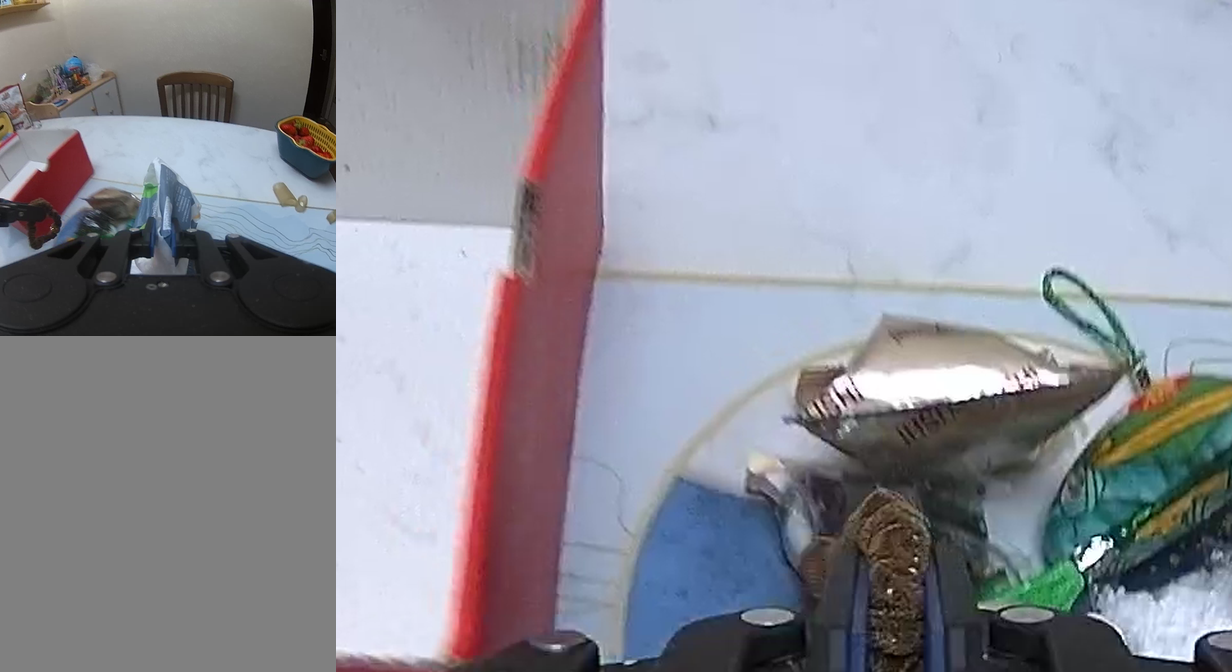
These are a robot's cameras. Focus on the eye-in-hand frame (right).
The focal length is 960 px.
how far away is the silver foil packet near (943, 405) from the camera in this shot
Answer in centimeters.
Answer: 25.8 centimeters.
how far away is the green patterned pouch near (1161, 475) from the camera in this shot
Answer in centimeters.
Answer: 26.7 centimeters.
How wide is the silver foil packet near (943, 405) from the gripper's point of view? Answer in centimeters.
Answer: 4.4 centimeters.
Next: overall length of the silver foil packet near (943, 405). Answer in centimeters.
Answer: 7.9 centimeters.
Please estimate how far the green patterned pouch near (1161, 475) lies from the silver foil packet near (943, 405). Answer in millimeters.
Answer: 68 millimeters.
